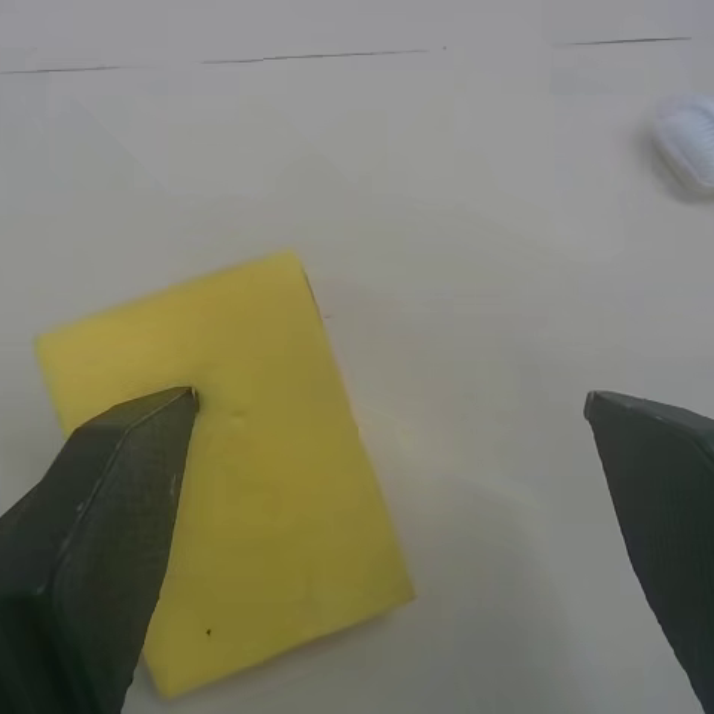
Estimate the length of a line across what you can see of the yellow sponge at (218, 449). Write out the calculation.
Physical size ≈ 6.7 cm
Edges: (162, 292), (291, 649)
Size in the image = √((291 - 162)² + (649 - 292)²) = 380 px
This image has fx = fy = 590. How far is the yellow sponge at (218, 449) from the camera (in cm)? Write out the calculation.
Distance = focal length × physical size / size in the image = 590 × 6.7 / 380 = 10.4 cm
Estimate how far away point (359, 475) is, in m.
0.105
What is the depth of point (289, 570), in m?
0.099
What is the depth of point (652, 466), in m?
0.080
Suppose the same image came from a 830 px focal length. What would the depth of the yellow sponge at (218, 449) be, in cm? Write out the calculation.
Distance = focal length × physical size / size in the image = 830 × 6.7 / 380 = 14.6 cm
